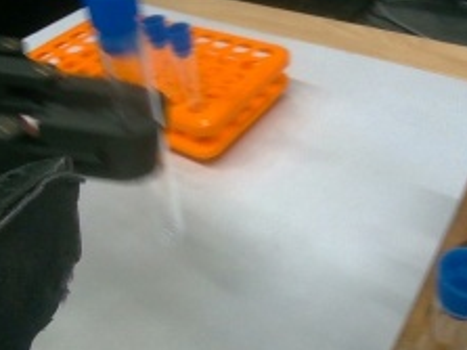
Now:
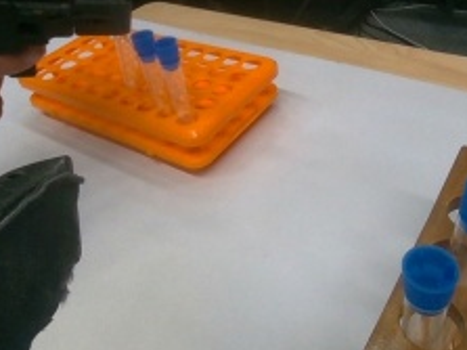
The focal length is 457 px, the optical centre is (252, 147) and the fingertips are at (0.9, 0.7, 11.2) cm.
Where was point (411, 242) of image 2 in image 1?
[434, 240]
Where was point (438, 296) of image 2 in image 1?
out of view
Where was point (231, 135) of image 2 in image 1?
[241, 124]
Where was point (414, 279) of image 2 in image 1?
[450, 282]
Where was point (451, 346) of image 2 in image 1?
out of view
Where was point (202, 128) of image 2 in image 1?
[212, 117]
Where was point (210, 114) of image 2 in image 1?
[221, 102]
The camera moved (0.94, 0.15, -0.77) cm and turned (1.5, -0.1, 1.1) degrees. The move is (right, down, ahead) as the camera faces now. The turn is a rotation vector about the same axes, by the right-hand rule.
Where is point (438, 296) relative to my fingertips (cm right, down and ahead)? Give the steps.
Same point in image 1: out of view, so can't triangulate
Estimated depth ≈ 13.3 cm
Right of the camera = (x - centre x) · depth / focal length = (438 - 252) · 13.3 / 457 = 5.4 cm
Down from the camera = (y - centre y) · depth / focal length = (296 - 147) · 13.3 / 457 = 4.3 cm
Offset = (right, down, depth) - fingertips = (5.4, 4.3, 13.3) - (0.9, 0.7, 11.2) = (4.5, 3.6, 2.1) cm
Between the fingers? no
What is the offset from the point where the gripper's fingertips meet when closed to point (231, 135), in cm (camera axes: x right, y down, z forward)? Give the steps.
Same point in image 1: (241, 124)
Lens distortion: small, but the shift is too small to rely on once the turn is undone
Estimated depth ≈ 37.7 cm
Right of the camera = (x - centre x) · depth / focal length = (231 - 252) · 37.7 / 457 = -1.7 cm
Down from the camera = (y - centre y) · depth / focal length = (135 - 147) · 37.7 / 457 = -1.0 cm
Offset = (right, down, depth) - fingertips = (-1.7, -1.0, 37.7) - (0.9, 0.7, 11.2) = (-2.6, -1.7, 26.5) cm
Between the fingers? no
